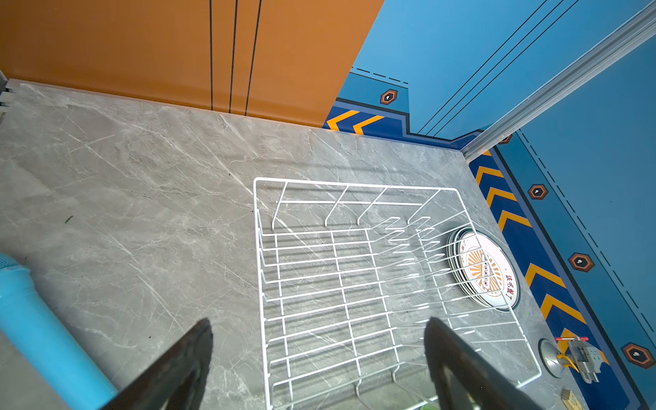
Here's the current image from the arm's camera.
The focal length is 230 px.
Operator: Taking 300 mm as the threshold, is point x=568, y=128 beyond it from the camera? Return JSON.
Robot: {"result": true}
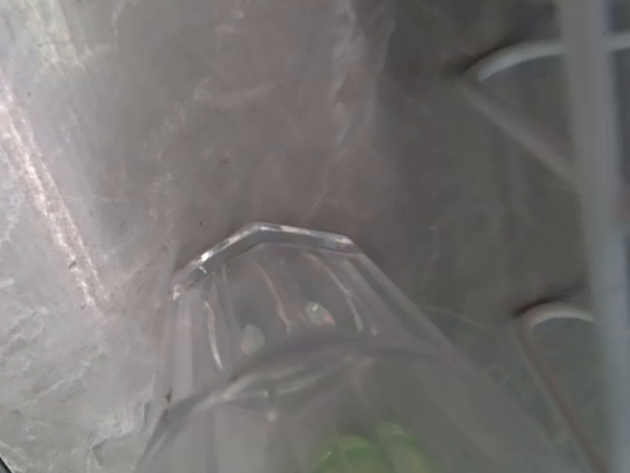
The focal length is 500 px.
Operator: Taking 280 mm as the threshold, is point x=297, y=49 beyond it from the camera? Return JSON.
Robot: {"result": false}
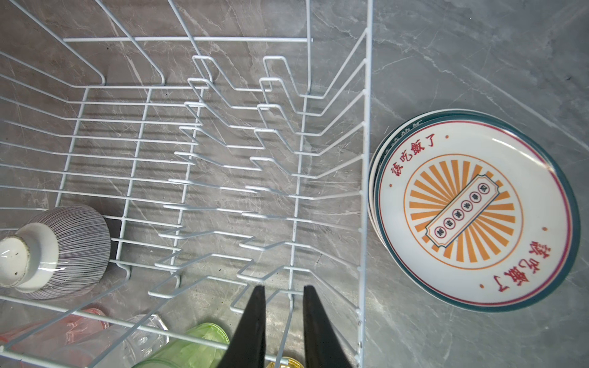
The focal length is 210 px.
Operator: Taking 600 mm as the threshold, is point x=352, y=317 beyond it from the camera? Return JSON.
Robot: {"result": false}
